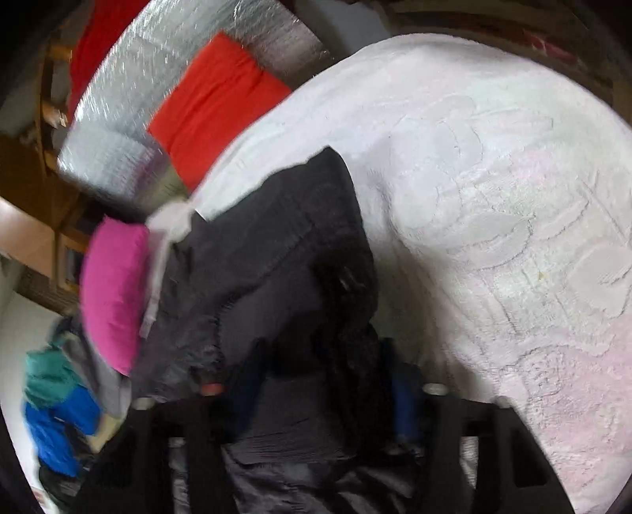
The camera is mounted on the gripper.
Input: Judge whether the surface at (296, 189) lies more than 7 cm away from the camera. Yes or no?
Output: yes
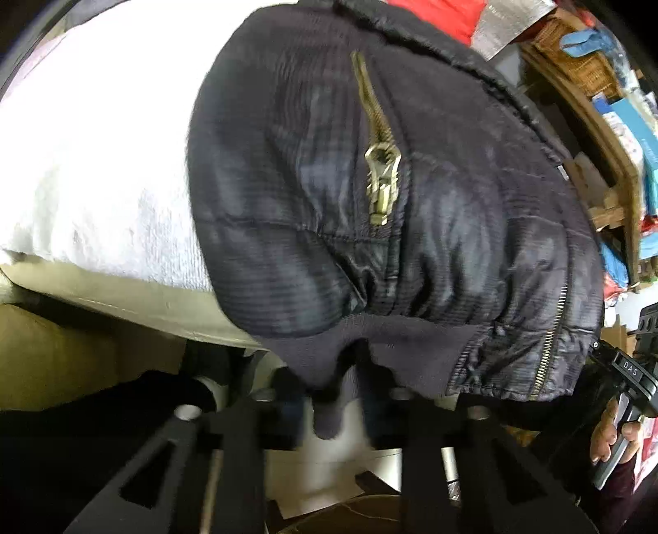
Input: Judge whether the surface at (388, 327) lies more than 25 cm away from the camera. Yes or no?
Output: no
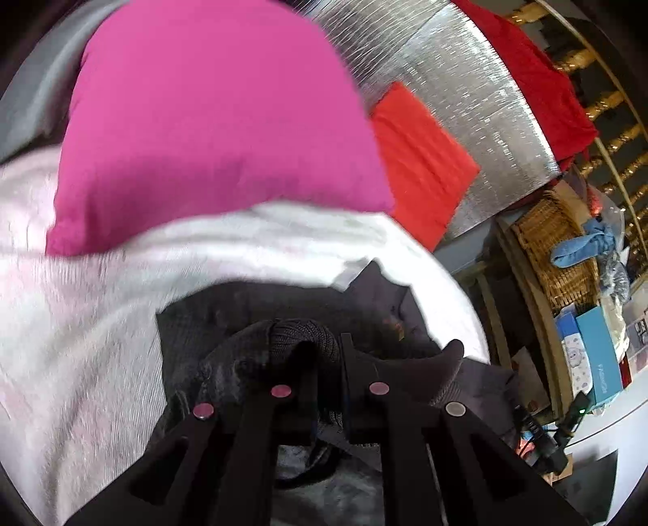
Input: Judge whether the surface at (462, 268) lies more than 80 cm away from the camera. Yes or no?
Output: yes
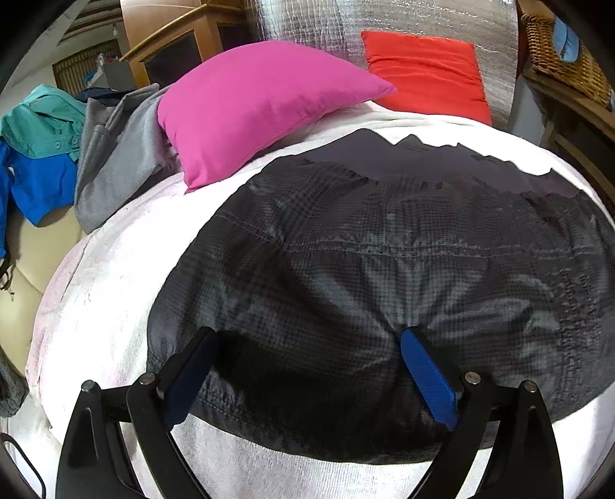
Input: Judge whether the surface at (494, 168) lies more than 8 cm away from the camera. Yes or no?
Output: yes
